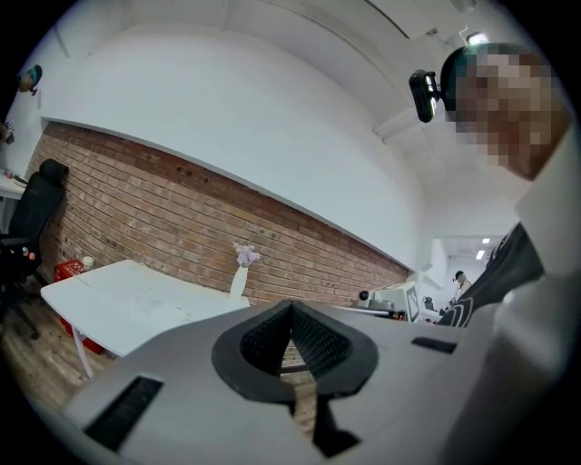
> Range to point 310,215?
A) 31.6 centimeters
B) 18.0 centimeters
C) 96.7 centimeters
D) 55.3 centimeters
C)
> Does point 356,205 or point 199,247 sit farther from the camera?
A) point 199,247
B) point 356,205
B)
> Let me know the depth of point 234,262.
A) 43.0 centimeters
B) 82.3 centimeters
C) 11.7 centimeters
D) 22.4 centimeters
B)
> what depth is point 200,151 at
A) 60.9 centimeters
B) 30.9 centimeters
A)
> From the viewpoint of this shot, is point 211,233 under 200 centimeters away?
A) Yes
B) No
A)
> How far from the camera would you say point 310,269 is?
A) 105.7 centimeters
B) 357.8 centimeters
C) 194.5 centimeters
A)
